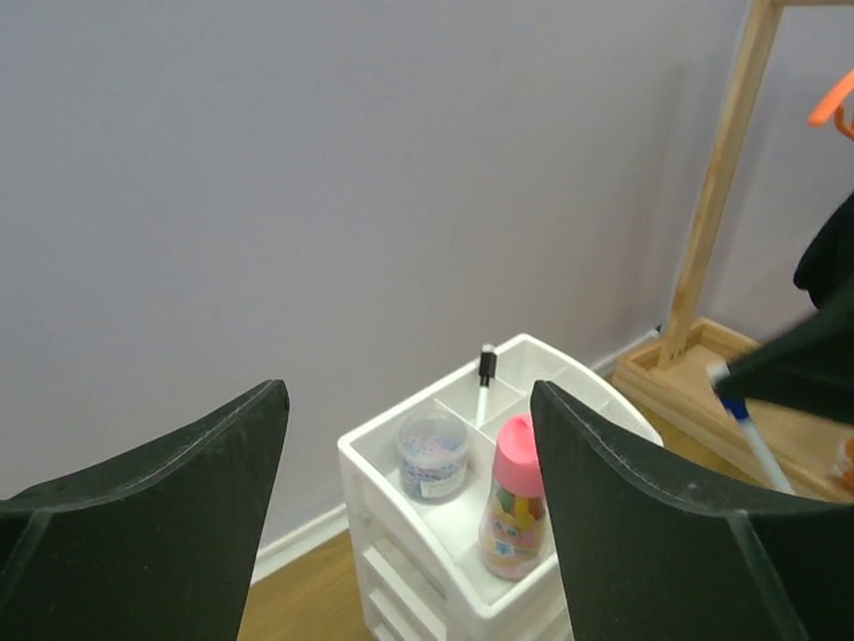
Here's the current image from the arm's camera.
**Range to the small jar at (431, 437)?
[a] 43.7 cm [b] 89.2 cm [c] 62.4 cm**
[a]

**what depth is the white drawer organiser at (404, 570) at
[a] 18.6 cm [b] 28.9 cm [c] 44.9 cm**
[c]

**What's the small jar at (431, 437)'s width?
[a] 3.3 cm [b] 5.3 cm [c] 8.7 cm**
[b]

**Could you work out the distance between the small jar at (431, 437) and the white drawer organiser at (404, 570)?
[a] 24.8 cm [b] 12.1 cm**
[b]

